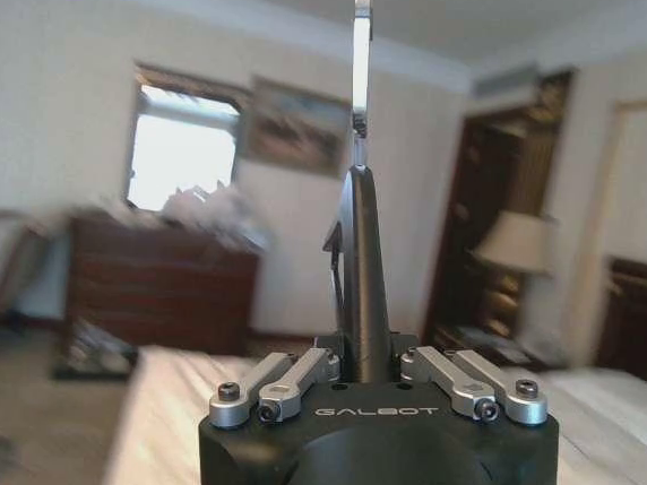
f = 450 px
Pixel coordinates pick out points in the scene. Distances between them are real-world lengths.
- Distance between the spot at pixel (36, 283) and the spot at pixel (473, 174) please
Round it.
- around 3.3m
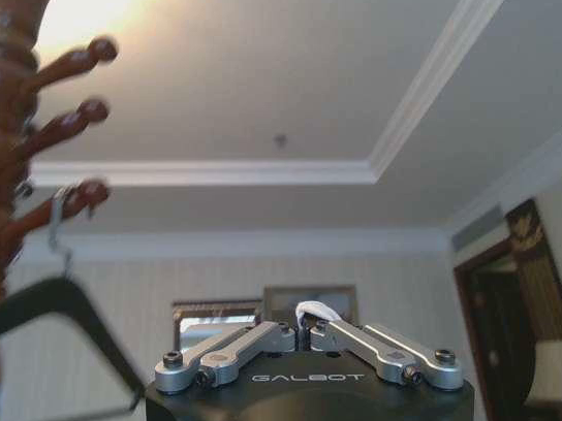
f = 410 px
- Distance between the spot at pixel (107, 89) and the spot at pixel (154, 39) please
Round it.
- around 0.4m
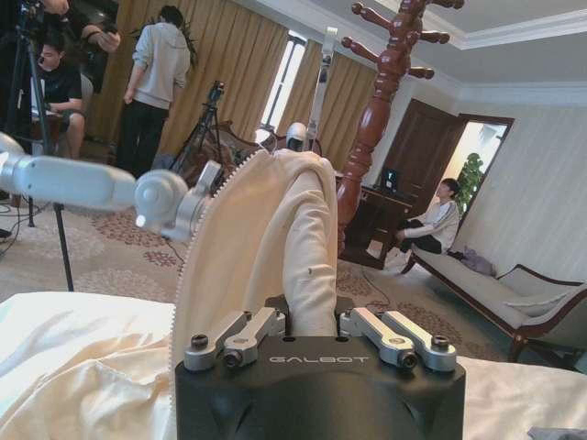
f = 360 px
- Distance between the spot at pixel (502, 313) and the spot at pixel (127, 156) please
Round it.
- around 3.6m
